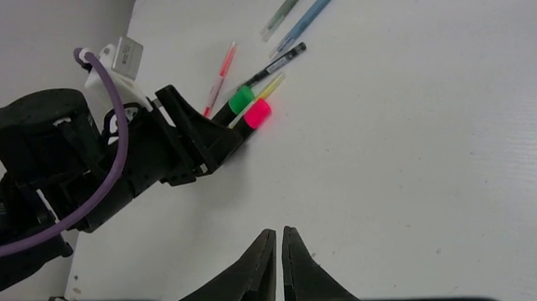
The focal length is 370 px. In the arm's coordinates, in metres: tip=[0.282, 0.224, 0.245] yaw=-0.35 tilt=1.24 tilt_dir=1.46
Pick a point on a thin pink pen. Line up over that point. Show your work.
Thin pink pen: pixel (230, 55)
Spot straight below the gripper: (436, 267)
Error right in the picture ≈ -0.242 m
Error up in the picture ≈ 0.311 m
Picture right, in the arm's axes = (cos(yaw), sin(yaw)) = (cos(-0.35), sin(-0.35)) = (0.939, -0.343)
Picture up, in the arm's axes = (-sin(yaw), cos(yaw)) = (0.343, 0.939)
Move = error right · picture right + error up · picture up = -0.242 · (0.939, -0.343) + 0.311 · (0.343, 0.939) = (-0.121, 0.375) m
Target = tip + move = (0.282, 0.224) + (-0.121, 0.375) = (0.161, 0.599) m
Length of the move = √((-0.121)² + 0.375²) = 0.394 m
Lined up before moving (within 0.02 m)? 0.394 ≥ 0.02, so no
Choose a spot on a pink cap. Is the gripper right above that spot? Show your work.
Pink cap: pixel (259, 111)
Spot straight below the gripper: (436, 267)
Error right in the picture ≈ -0.181 m
Error up in the picture ≈ 0.197 m
Picture right, in the arm's axes = (cos(yaw), sin(yaw)) = (cos(-0.35), sin(-0.35)) = (0.939, -0.343)
Picture up, in the arm's axes = (-sin(yaw), cos(yaw)) = (0.343, 0.939)
Move = error right · picture right + error up · picture up = -0.181 · (0.939, -0.343) + 0.197 · (0.343, 0.939) = (-0.102, 0.247) m
Target = tip + move = (0.282, 0.224) + (-0.102, 0.247) = (0.180, 0.471) m
Length of the move = √((-0.102)² + 0.247²) = 0.267 m
Lined up (within 0.02 m)? 0.267 ≥ 0.02, so no
